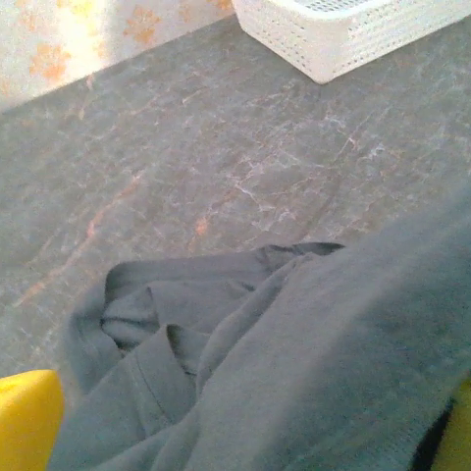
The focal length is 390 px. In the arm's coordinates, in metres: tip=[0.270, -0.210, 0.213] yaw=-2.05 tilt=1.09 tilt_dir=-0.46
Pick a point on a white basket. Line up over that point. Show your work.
White basket: pixel (327, 36)
Spot straight below the gripper: (246, 470)
Gap right in the image ~ 0.104 m
Gap up in the image ~ 0.388 m
Image right, in the arm's axes = (cos(yaw), sin(yaw)) = (cos(-2.05), sin(-2.05)) = (-0.461, -0.887)
Image up, in the arm's axes = (-sin(yaw), cos(yaw)) = (0.887, -0.461)
Move = gap right * image right + gap up * image up = 0.104 * (-0.461, -0.887) + 0.388 * (0.887, -0.461) = (0.296, -0.271) m
Goal = tip + move = (0.270, -0.210) + (0.296, -0.271) = (0.566, -0.481) m
Distance to move = sqrt(0.296**2 + (-0.271)**2) = 0.401 m
Already lined up (within 0.02 m)? 0.401 >= 0.02, so no
